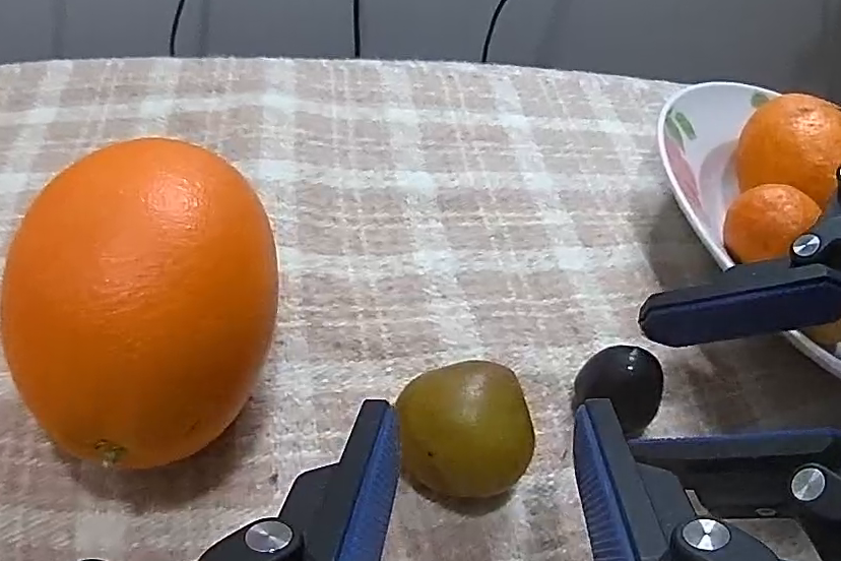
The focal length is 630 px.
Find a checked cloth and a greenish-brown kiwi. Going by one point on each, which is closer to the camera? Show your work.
Checked cloth: at (399, 151), depth: about 22.9 cm
Greenish-brown kiwi: at (467, 431), depth: about 13.3 cm
Compare the depths: 13.3 < 22.9
Closer: greenish-brown kiwi
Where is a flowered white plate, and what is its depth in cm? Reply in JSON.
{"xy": [689, 151], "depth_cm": 23.9}
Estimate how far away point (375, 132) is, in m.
0.232
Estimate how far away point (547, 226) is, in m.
0.223
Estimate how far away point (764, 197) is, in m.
0.194
